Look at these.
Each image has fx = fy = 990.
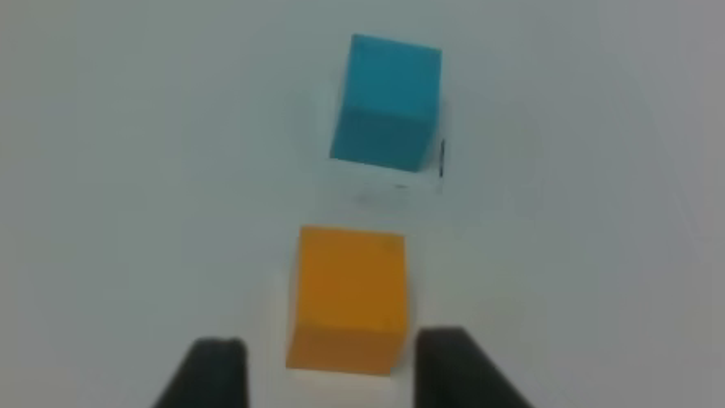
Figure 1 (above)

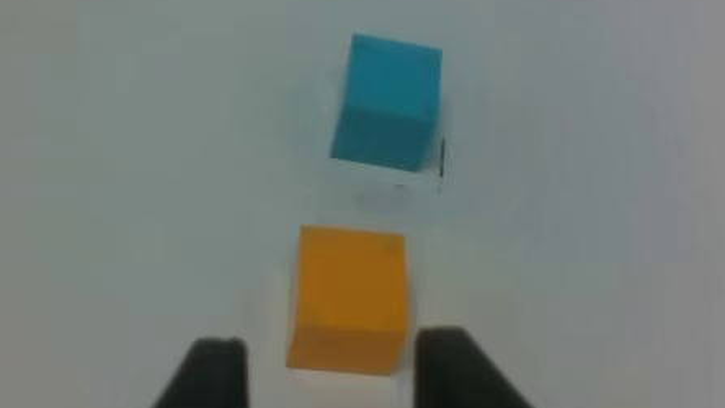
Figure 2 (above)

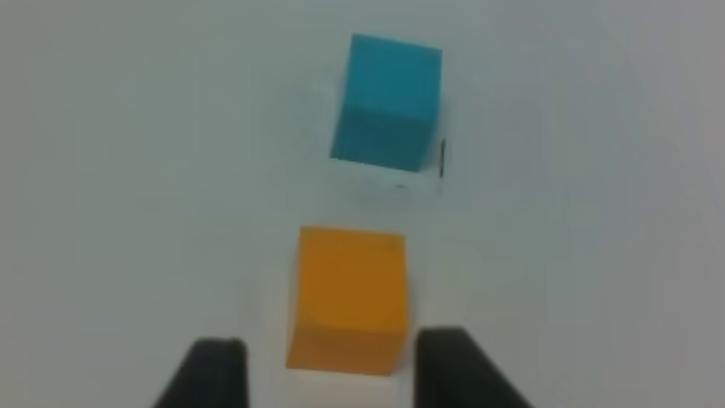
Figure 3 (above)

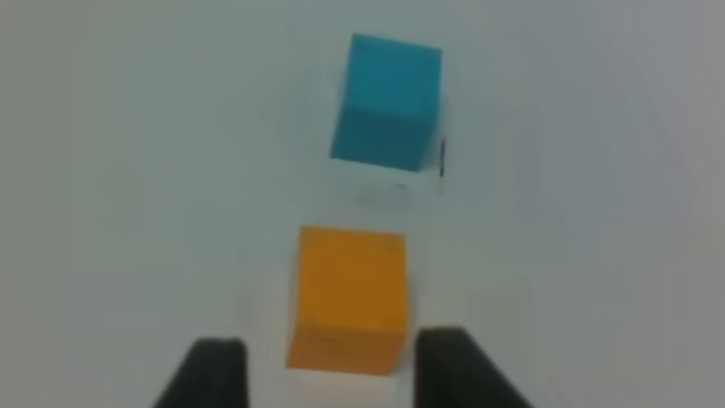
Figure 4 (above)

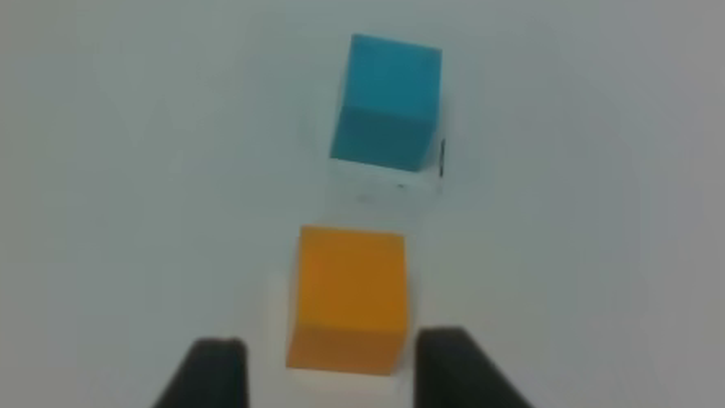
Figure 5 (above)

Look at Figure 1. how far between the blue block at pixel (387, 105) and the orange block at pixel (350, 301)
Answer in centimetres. Roughly 9.5 centimetres in a straight line.
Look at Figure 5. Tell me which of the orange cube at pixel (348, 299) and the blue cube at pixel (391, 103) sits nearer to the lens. The orange cube is nearer the lens.
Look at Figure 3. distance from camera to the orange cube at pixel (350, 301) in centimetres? 35.0 centimetres or so.
